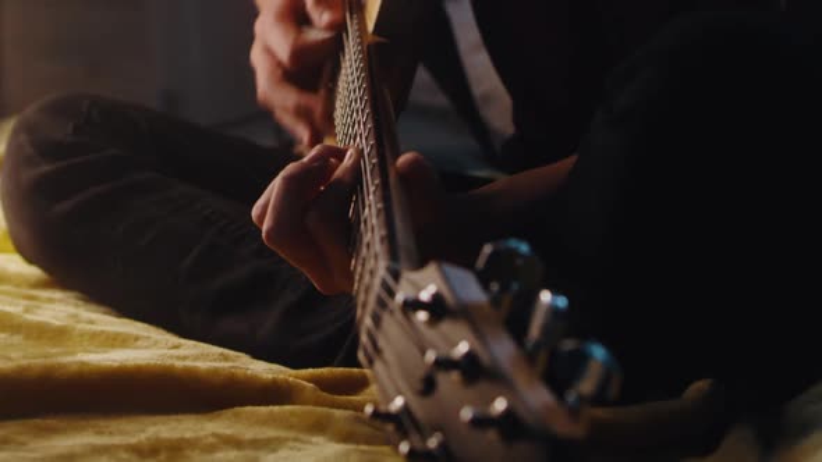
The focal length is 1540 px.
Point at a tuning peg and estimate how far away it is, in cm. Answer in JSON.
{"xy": [509, 273], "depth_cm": 49.3}
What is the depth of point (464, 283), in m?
0.496
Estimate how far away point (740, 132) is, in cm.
59.2
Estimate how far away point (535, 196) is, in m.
0.672
